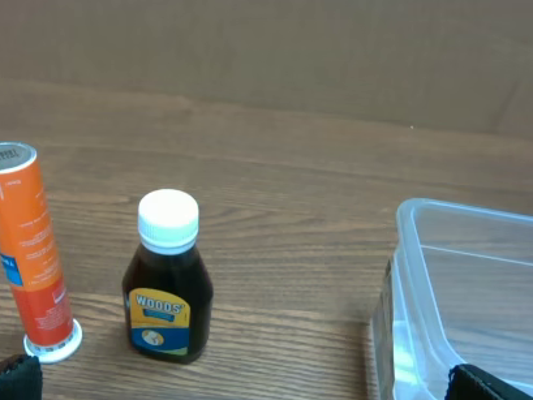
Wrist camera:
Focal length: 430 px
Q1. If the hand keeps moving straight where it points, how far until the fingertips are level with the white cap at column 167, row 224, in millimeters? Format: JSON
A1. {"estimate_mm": 111}

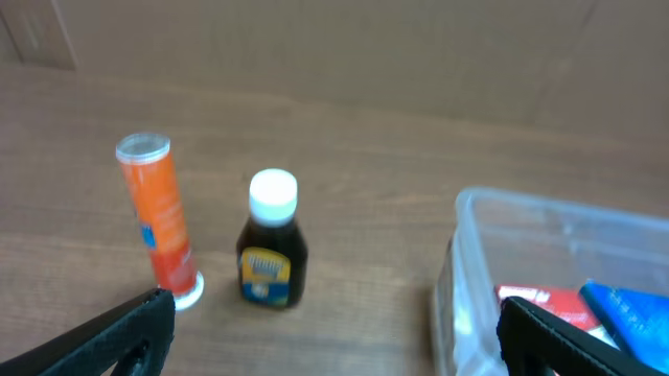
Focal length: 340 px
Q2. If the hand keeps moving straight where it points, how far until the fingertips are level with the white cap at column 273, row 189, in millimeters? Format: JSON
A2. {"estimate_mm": 118}

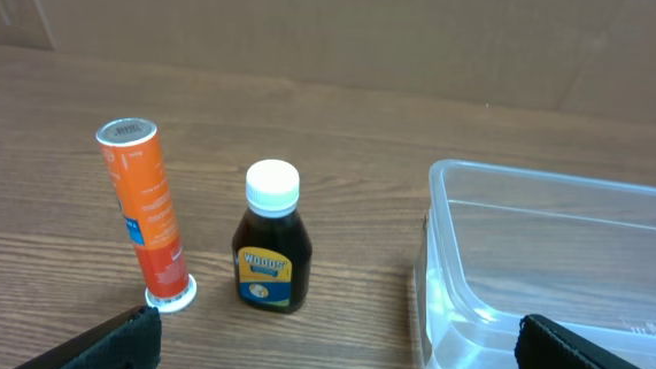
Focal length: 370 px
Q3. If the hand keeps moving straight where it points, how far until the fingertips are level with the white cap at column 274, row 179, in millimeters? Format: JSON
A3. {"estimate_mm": 118}

